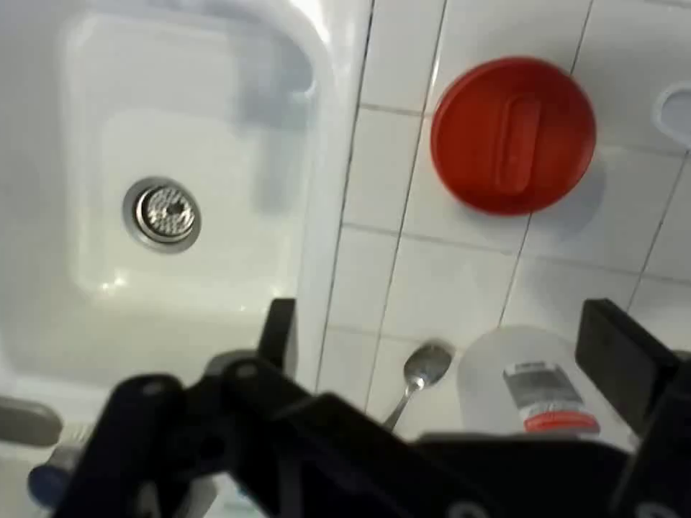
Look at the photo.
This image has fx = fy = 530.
### What depth would a depth sensor at the camera report for the point at x=23, y=140? Use a full sentence.
The range from the camera to the point at x=23, y=140 is 57.9 cm.

### What depth does the camera see the point at x=509, y=391 at? Use a full sentence.
From the viewpoint of this photo, the point at x=509, y=391 is 43.2 cm away.

### Distance from camera: which is greater, the point at x=658, y=243 or the point at x=137, y=250? Use a full sentence.
Of the point at x=658, y=243 and the point at x=137, y=250, the one farther from the camera is the point at x=137, y=250.

